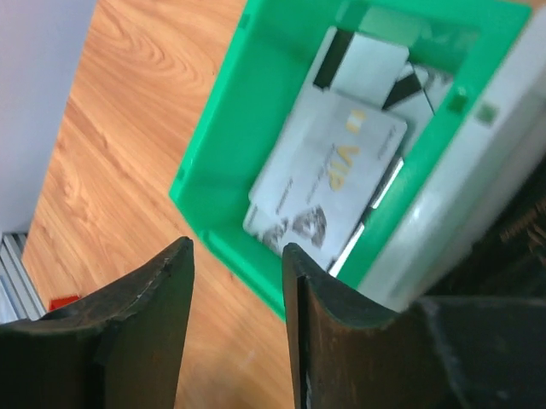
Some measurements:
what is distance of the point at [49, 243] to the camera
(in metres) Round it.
0.47
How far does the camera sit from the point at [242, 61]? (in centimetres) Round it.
19
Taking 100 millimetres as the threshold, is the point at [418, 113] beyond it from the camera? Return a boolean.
true
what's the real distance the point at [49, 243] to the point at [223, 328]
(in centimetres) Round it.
32
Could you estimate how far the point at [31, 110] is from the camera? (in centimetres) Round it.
47
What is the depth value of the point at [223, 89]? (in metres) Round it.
0.19
